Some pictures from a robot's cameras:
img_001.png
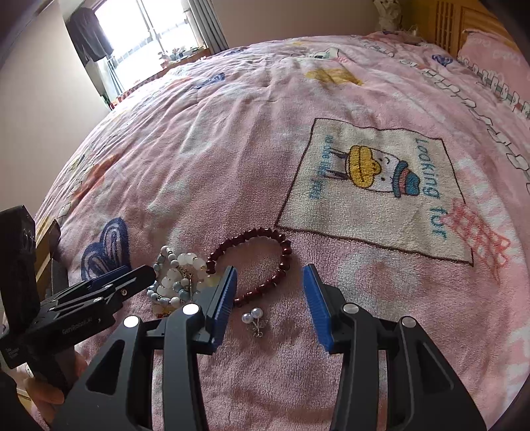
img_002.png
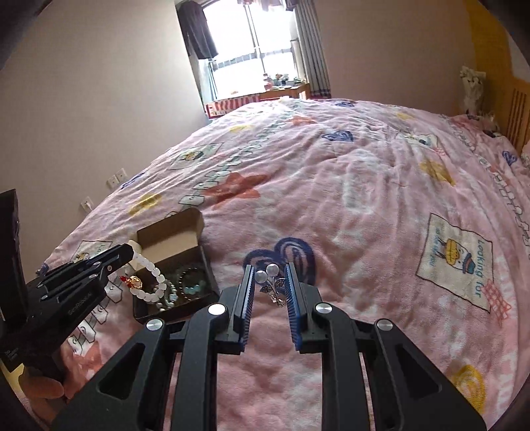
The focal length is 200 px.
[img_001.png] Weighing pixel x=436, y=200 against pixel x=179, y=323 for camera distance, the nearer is pixel x=179, y=323.
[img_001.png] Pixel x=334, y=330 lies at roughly seven centimetres from the camera.
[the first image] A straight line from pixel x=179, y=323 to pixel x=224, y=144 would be twenty-three centimetres long.
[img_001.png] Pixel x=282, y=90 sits thirty-three centimetres from the camera.
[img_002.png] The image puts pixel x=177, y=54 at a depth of one hundred forty-two centimetres.
